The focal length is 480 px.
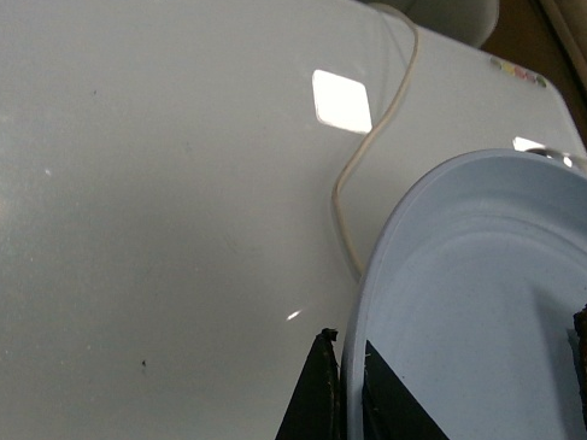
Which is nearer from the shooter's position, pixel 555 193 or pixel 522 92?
pixel 555 193

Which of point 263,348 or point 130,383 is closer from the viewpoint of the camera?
point 130,383

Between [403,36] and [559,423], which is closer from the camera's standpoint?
[559,423]

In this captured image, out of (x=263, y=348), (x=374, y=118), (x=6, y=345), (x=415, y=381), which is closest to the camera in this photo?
(x=415, y=381)

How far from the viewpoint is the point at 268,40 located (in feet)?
1.801

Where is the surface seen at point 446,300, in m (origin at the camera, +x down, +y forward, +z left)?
(0.024, 0.141, -0.045)

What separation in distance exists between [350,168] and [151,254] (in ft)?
0.756

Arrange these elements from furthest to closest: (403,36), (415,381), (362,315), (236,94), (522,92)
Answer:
1. (522,92)
2. (403,36)
3. (236,94)
4. (415,381)
5. (362,315)

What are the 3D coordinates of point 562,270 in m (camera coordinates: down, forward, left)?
(0.019, 0.177, -0.098)

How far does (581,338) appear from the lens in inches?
6.33

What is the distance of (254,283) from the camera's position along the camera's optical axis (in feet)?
1.279

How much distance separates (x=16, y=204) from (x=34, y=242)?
0.033 metres

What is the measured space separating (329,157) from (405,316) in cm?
38.2

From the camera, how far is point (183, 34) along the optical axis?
492 mm

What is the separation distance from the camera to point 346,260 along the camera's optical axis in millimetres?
446

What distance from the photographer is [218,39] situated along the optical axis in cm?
51.4

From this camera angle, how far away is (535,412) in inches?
5.30

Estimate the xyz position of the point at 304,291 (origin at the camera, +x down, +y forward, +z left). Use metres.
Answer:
(0.060, 0.408, -0.009)

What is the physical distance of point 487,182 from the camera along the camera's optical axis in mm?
154

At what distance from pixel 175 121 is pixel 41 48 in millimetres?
125

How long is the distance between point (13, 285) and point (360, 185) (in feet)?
1.078

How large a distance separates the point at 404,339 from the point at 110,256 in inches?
10.74

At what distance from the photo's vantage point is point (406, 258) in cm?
13.7
